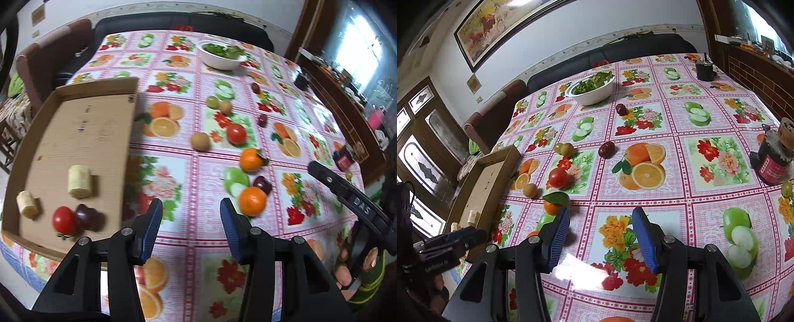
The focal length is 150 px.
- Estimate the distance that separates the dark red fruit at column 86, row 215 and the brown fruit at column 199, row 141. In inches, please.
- 6.7 inches
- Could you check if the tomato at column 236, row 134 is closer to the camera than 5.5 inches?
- no
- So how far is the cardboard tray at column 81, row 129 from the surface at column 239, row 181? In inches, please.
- 10.3 inches
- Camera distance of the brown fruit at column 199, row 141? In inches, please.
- 8.2 inches
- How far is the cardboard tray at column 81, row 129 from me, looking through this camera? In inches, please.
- 8.0 inches
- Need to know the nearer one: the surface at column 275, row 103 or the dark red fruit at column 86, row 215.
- the dark red fruit at column 86, row 215
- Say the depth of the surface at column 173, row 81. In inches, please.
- 12.1 inches
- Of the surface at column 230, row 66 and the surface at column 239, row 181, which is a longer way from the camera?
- the surface at column 230, row 66
